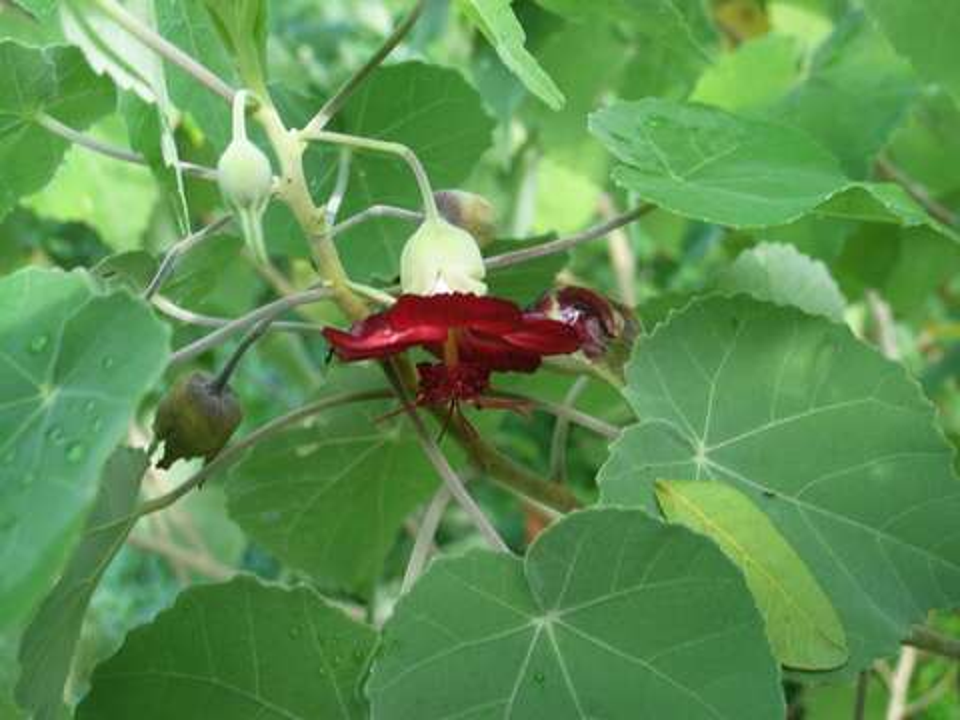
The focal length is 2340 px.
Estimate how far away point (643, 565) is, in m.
0.432
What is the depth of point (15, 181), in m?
0.525
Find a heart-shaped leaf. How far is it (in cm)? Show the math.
Pixel: (333, 495)
Endpoints: (239, 523), (429, 465)
Size in the image = √((429 - 239)² + (523 - 465)²) = 199 px
Actual size ≈ 4.8 cm
Distance = focal length · actual size / size in the image = 2340 · 4.8 / 199 = 56.4 cm
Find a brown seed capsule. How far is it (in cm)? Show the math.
Pixel: (197, 419)
Endpoints: (161, 467), (227, 387)
Size in the image = √((227 - 161)² + (467 - 387)²) = 104 px
Actual size ≈ 2.1 cm
Distance = focal length · actual size / size in the image = 2340 · 2.1 / 104 = 47.2 cm
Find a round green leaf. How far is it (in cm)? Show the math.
Pixel: (387, 179)
Endpoints: (341, 253), (453, 71)
Size in the image = √((453 - 341)² + (253 - 71)²) = 214 px
Actual size ≈ 5.0 cm
Distance = focal length · actual size / size in the image = 2340 · 5.0 / 214 = 54.7 cm
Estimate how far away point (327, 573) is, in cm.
58.2
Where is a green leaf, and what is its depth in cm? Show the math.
Pixel: (717, 163)
Endpoints: (593, 131), (839, 191)
Size in the image = √((839 - 593)² + (191 - 131)²) = 253 px
Actual size ≈ 5.2 cm
Distance = focal length · actual size / size in the image = 2340 · 5.2 / 253 = 48.1 cm
